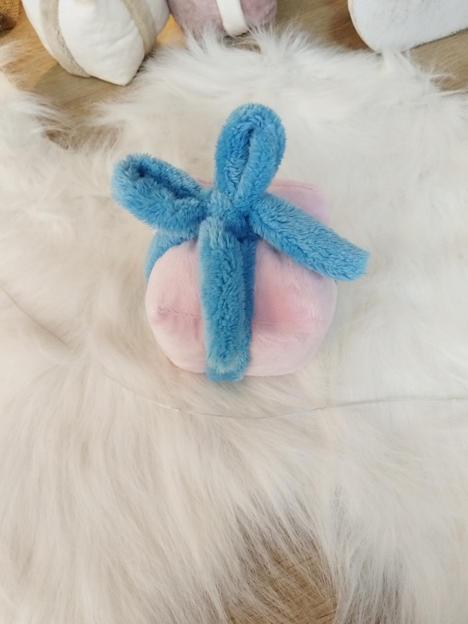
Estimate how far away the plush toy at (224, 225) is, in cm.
31.6
